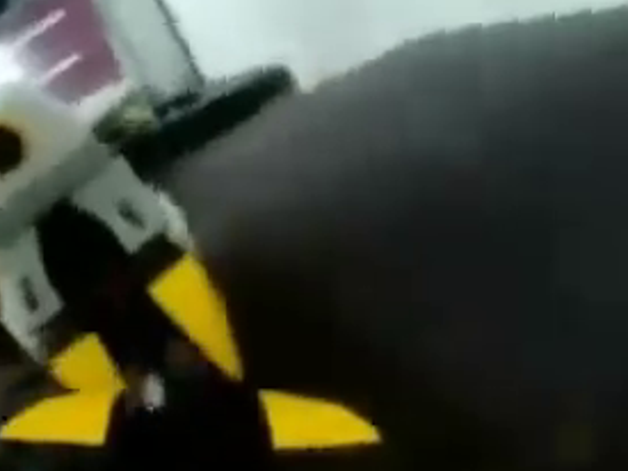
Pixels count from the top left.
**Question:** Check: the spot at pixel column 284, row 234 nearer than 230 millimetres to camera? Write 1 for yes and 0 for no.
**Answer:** 0

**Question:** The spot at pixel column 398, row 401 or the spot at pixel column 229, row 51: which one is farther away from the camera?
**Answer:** spot at pixel column 229, row 51

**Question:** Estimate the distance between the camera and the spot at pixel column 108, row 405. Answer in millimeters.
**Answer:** 98

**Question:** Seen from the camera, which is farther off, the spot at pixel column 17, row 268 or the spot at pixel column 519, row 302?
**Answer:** spot at pixel column 17, row 268

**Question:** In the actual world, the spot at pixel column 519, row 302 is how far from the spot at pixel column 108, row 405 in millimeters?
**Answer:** 133

